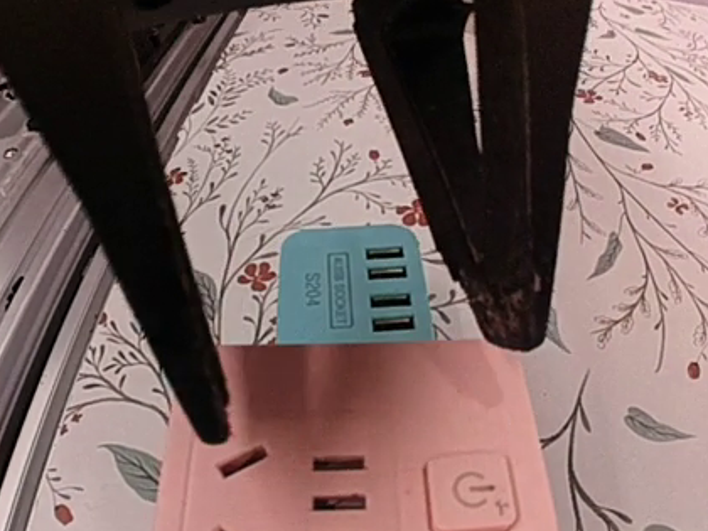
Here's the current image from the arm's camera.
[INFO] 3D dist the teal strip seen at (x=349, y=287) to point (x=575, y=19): 12.6cm
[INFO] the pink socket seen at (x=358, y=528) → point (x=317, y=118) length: 27.7cm
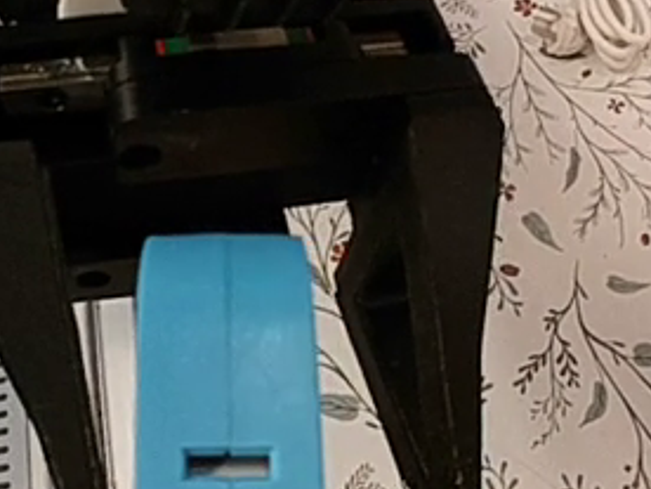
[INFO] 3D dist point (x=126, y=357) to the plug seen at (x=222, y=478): 39.8cm
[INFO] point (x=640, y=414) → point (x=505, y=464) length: 7.6cm
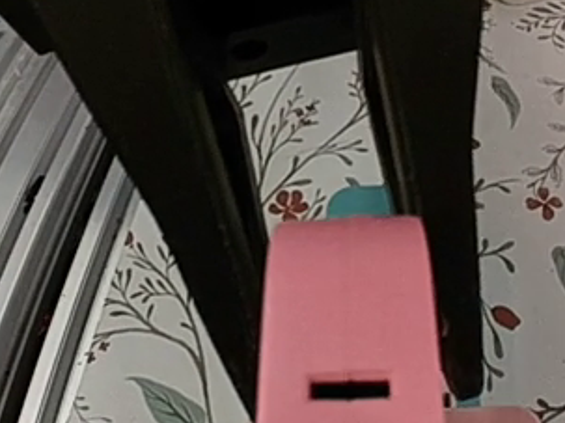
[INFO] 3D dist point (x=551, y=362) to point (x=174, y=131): 17.9cm
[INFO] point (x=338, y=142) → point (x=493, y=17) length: 11.5cm
